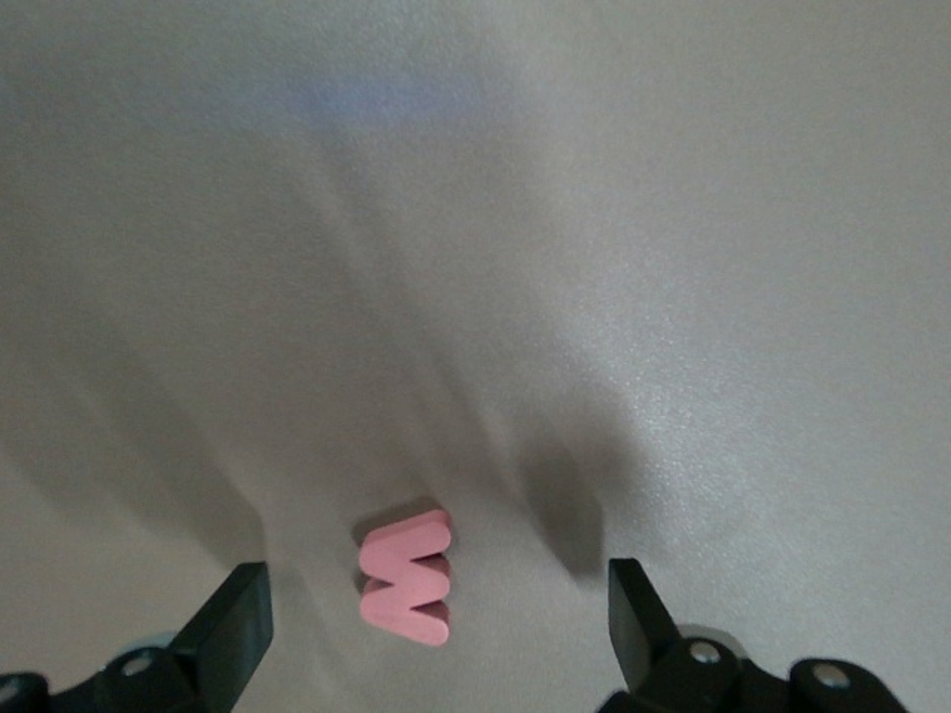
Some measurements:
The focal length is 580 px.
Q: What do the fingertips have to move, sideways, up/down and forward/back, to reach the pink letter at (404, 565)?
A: The fingertips need to go 0.8 cm left, 0.8 cm up and 1.5 cm back.
